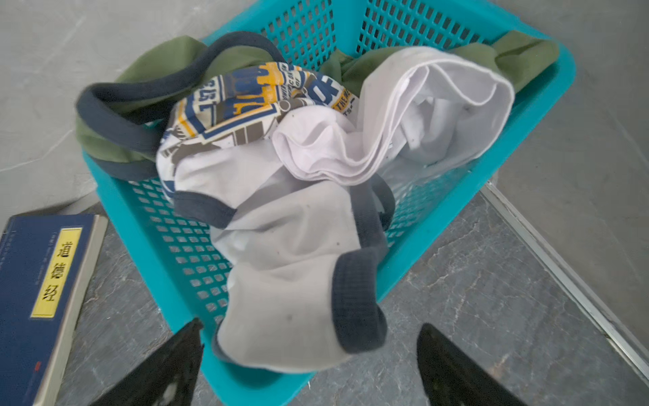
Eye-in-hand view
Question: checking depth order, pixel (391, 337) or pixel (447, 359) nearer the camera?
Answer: pixel (447, 359)

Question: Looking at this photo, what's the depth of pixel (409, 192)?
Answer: 23.8 centimetres

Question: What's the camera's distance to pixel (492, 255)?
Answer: 24.1 centimetres

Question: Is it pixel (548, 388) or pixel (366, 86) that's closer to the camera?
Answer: pixel (366, 86)

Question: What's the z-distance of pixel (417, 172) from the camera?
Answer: 23.7 centimetres

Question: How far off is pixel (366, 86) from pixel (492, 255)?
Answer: 21.5 centimetres

